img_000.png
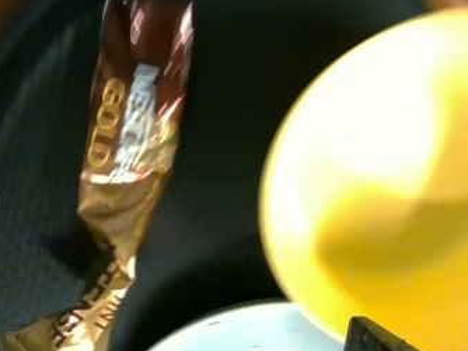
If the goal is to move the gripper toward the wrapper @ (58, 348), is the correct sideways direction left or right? Left.
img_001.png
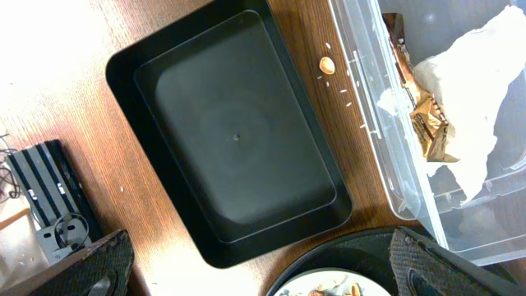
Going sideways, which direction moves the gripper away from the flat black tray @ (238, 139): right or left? Right.
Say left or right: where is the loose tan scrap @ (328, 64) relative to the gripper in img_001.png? Right.
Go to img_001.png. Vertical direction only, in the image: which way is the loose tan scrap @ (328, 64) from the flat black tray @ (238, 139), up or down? Up.
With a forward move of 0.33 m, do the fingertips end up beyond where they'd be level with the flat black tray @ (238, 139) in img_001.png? Yes.
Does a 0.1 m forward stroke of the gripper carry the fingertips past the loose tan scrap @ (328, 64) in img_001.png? No.
